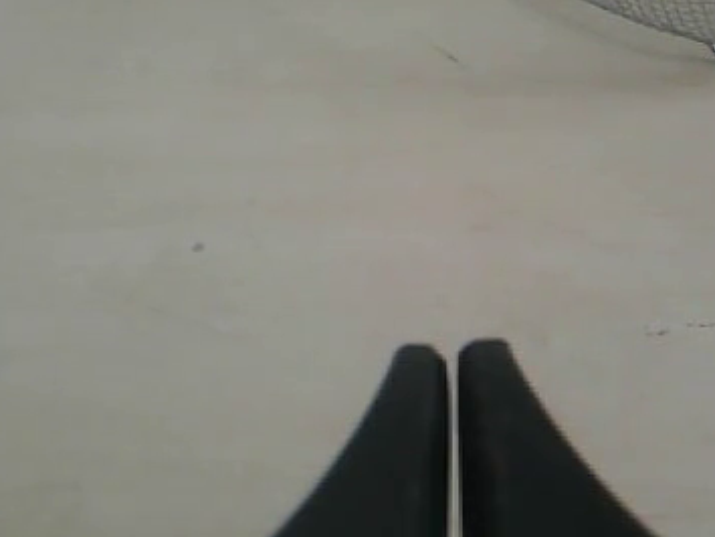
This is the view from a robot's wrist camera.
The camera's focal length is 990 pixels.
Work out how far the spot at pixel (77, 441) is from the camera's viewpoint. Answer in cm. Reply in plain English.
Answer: From where the picture was taken, the spot at pixel (77, 441) is about 33.7cm away.
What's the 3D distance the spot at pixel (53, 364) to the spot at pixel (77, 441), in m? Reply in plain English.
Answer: Between the spot at pixel (53, 364) and the spot at pixel (77, 441), the distance is 0.037m.
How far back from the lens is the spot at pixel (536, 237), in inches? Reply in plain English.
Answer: The range from the camera to the spot at pixel (536, 237) is 15.2in.
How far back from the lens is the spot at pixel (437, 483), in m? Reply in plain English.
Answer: The range from the camera to the spot at pixel (437, 483) is 0.089m.
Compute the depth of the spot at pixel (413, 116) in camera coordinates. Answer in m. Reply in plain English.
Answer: The z-distance from the camera to the spot at pixel (413, 116) is 0.453m.
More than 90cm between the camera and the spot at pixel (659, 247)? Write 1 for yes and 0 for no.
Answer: 0
